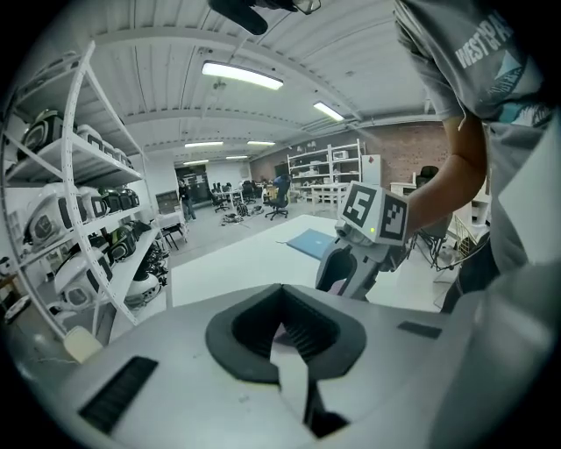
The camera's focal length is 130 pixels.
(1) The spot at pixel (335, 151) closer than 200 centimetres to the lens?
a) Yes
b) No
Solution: b
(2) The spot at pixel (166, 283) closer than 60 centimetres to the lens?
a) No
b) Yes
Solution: a
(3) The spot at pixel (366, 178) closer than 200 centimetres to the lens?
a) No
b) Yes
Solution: a
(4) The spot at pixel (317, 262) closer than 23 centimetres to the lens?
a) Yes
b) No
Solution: b
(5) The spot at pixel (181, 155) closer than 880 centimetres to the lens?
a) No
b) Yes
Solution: b
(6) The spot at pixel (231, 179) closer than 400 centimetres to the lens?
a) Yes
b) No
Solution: b
